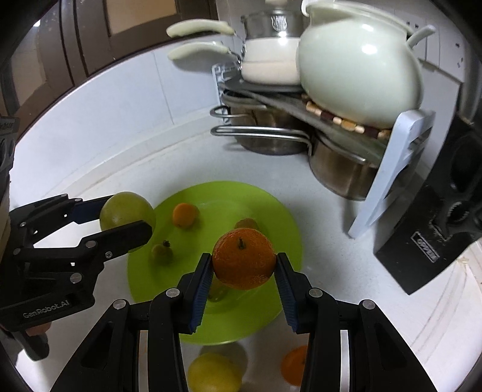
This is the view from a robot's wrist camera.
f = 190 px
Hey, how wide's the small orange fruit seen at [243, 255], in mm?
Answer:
Probably around 38 millimeters.
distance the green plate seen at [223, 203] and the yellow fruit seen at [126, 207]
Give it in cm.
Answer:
About 15.9 centimeters, straight-line.
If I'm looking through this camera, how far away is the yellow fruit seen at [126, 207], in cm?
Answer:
About 11.8 centimeters.
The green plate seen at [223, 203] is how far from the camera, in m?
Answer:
Depth: 0.266 meters.
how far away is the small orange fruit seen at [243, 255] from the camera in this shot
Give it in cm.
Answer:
That's 10.2 centimeters.
